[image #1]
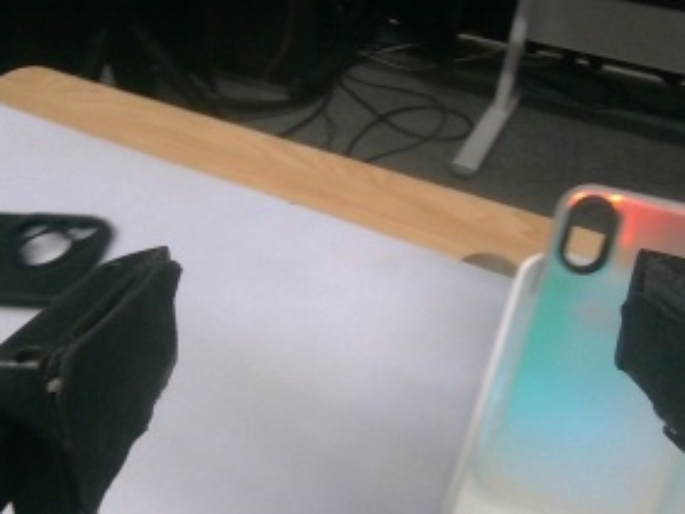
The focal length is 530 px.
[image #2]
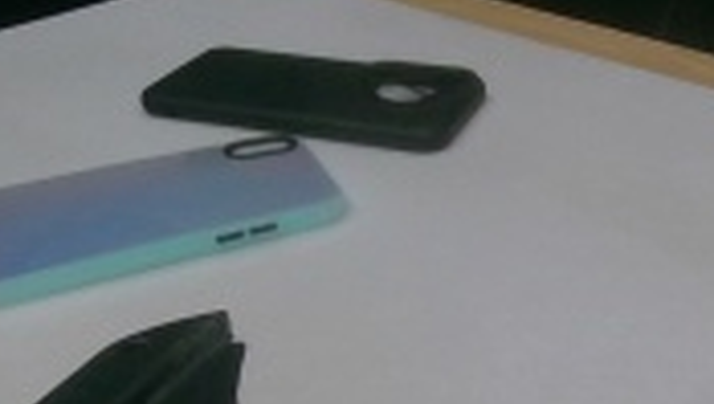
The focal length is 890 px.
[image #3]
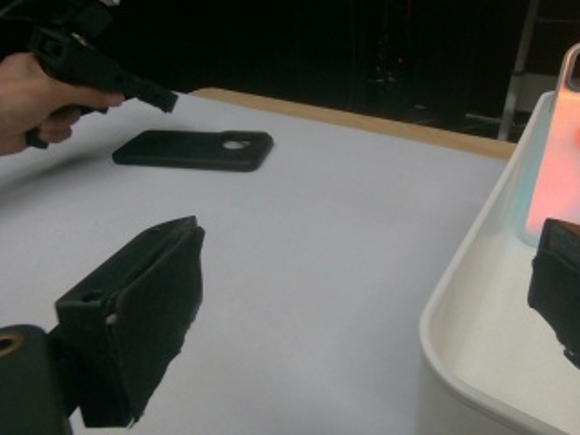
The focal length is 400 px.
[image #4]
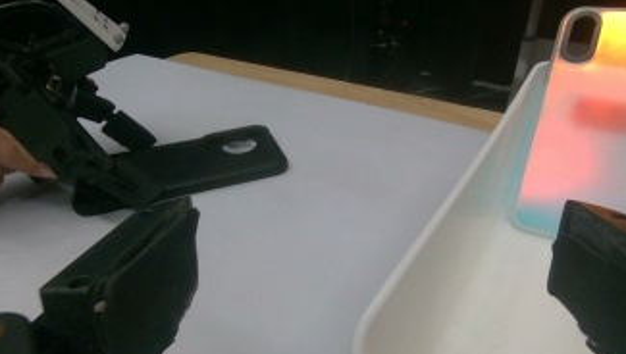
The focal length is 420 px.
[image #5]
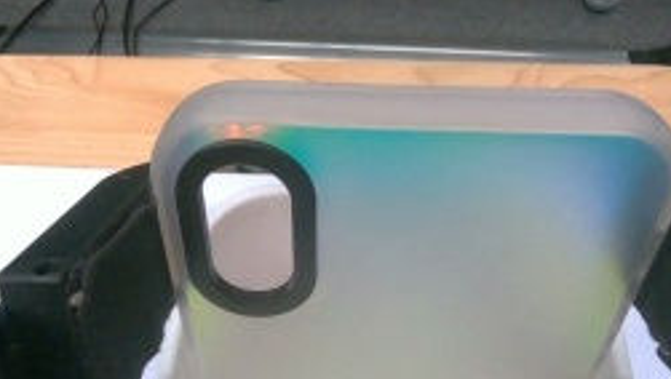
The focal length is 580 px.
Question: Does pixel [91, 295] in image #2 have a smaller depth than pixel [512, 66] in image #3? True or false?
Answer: True.

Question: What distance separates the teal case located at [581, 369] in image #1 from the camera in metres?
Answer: About 0.225 m.

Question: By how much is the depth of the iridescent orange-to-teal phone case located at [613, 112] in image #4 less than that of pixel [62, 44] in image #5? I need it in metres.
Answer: 1.035 m.

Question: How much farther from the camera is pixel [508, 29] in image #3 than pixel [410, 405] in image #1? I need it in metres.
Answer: 1.178 m.

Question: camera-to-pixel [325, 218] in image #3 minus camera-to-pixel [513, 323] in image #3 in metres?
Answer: About 0.108 m.

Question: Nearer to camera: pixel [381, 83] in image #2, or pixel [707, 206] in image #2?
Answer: Pixel [707, 206] in image #2.

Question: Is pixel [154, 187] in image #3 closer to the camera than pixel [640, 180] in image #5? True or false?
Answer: False.

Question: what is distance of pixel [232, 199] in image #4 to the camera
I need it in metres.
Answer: About 0.321 m.

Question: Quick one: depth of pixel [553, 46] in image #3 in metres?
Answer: About 1.384 m.

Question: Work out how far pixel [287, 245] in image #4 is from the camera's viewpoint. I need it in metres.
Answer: About 0.274 m.

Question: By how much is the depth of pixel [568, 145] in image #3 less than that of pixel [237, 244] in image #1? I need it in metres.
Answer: 0.105 m.

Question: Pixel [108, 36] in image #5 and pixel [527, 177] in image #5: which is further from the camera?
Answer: Pixel [108, 36] in image #5.

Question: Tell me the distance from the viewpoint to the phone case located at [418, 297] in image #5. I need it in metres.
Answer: About 0.084 m.

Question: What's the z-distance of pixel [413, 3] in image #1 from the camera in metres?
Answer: About 1.783 m.

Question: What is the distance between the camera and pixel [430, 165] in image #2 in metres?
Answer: About 0.408 m.

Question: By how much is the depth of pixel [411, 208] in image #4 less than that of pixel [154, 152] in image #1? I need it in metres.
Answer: 0.167 m.

